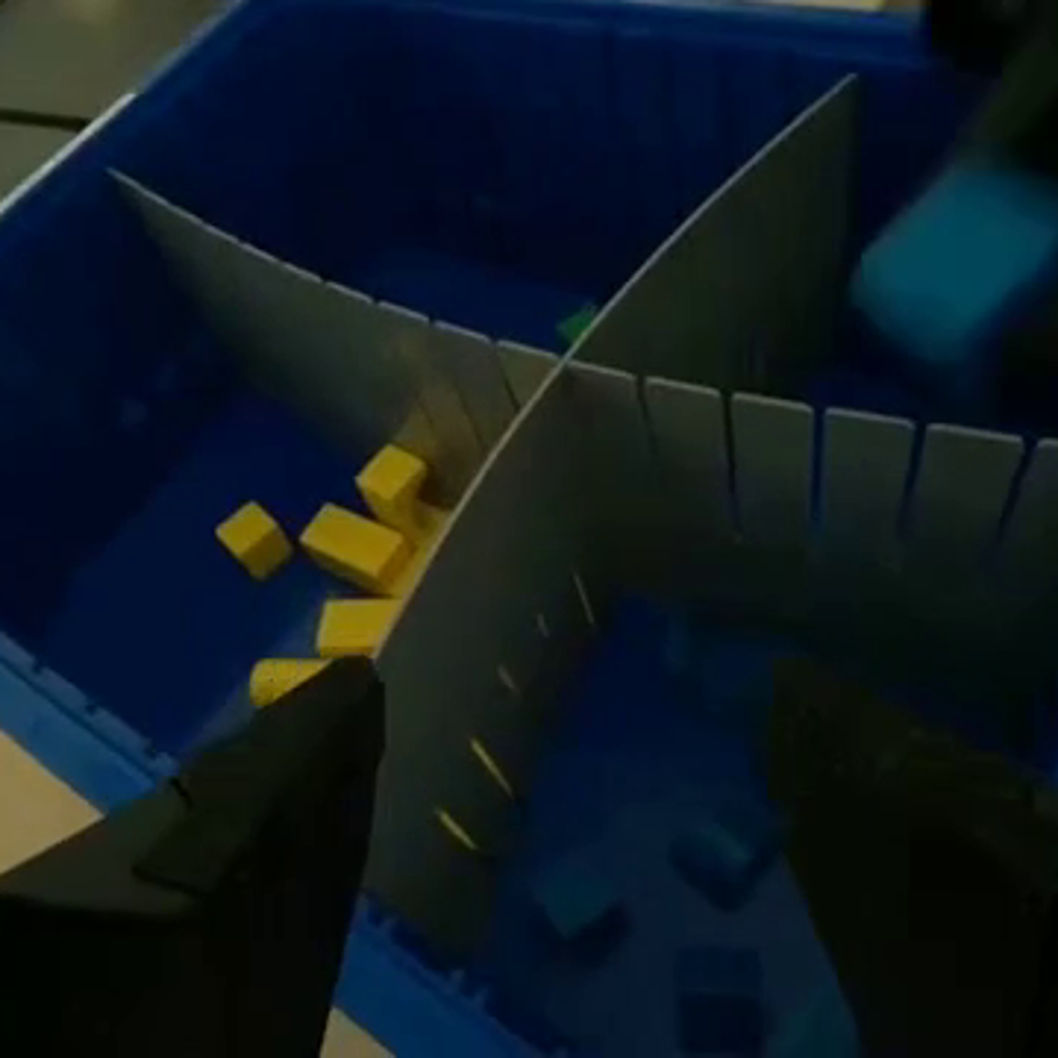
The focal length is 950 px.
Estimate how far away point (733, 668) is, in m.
0.46
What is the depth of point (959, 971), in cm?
7.1
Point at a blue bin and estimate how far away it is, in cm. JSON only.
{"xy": [456, 148], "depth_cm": 61.5}
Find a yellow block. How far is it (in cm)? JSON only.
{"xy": [254, 539], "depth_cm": 56.7}
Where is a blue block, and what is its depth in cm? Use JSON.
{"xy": [715, 971], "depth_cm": 39.0}
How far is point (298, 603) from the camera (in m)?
0.56
